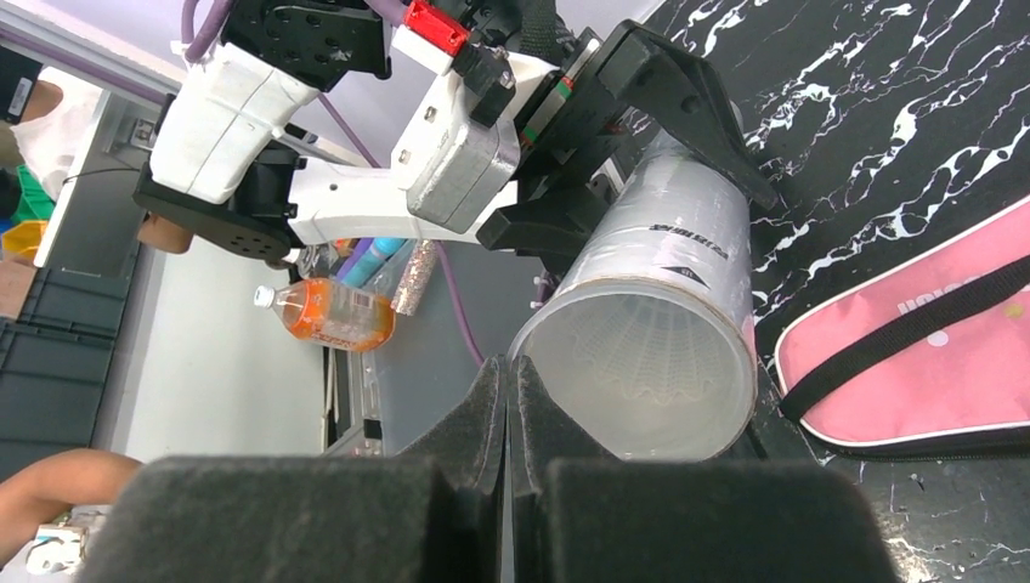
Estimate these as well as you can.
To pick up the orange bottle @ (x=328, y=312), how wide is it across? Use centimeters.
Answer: Approximately 9.3 cm.
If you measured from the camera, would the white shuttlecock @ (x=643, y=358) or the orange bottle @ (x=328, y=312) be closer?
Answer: the white shuttlecock
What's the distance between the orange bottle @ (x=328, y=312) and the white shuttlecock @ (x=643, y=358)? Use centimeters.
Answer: Approximately 66.6 cm.
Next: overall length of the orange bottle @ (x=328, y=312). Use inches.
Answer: My estimate is 8.1 in.
